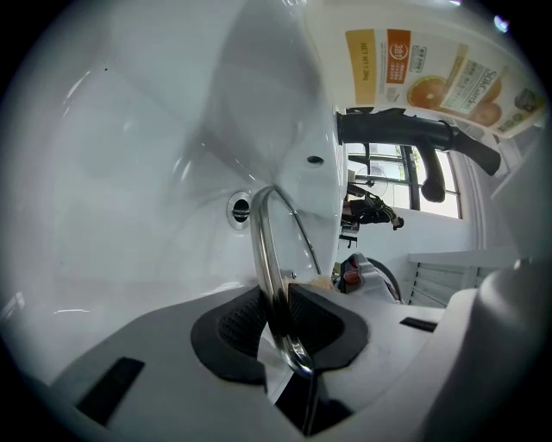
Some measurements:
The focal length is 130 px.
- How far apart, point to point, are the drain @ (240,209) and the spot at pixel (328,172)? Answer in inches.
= 5.4
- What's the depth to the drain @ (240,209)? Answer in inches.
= 7.3
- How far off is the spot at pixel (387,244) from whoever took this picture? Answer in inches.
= 96.6
